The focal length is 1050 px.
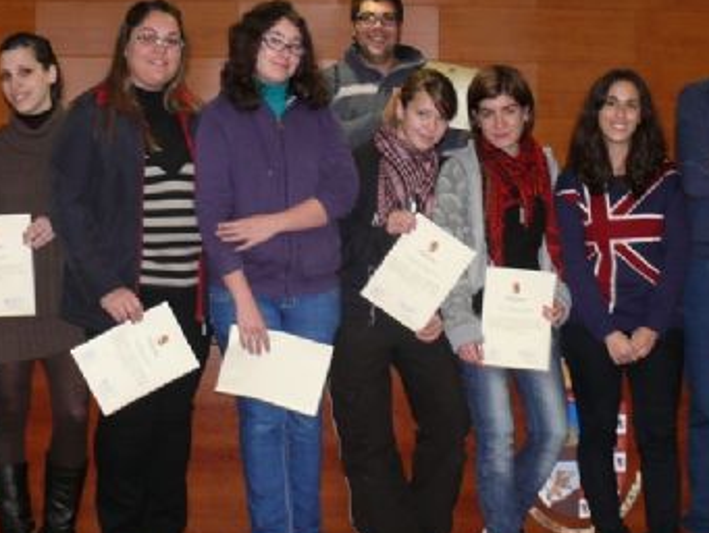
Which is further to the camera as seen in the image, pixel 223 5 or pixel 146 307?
pixel 223 5

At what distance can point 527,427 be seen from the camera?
3.35m

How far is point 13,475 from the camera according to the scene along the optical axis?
3.33 m

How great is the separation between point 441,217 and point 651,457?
0.98m

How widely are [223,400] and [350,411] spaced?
1.76 feet

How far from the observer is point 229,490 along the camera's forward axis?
3508mm

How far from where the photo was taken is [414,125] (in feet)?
9.99

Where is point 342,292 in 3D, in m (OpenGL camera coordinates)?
(-0.04, -0.08, -3.14)

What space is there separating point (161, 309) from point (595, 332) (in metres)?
1.28

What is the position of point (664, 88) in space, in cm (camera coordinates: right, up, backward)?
(196, 112, -653)

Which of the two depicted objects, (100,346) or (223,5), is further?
(223,5)

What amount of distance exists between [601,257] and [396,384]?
0.88m

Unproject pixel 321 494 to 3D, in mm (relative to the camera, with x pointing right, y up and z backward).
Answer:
(-108, -746, -3526)

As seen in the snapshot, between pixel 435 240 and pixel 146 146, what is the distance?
0.88 m

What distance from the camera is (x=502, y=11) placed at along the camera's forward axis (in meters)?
6.39

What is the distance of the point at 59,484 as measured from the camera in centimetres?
332

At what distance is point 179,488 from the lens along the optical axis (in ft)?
10.9

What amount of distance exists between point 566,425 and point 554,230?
0.59m

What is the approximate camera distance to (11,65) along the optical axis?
3.14 metres

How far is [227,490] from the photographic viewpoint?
3508 mm

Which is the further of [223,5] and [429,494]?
[223,5]
